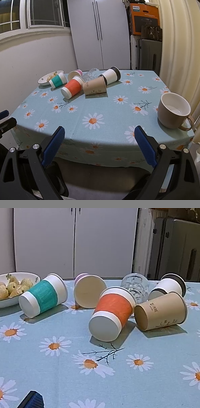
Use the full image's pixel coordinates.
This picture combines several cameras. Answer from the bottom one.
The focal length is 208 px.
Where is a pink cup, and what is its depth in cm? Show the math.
Location: (89, 291)
Endpoints: (78, 304), (95, 275)
Span in the image = sqrt((95 - 78)**2 + (304 - 275)**2) = 34 px
Real span ~ 7.4 cm
Depth = focal length * real span / span in the image = 208 * 7.4 / 34 = 45.3 cm
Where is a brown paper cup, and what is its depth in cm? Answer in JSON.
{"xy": [161, 312], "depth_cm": 38.1}
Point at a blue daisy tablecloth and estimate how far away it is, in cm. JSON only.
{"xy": [113, 379], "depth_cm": 28.9}
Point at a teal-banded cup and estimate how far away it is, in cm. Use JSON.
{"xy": [43, 299], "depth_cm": 39.3}
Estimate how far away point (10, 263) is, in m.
1.420
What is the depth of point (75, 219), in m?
1.409
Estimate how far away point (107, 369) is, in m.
0.306
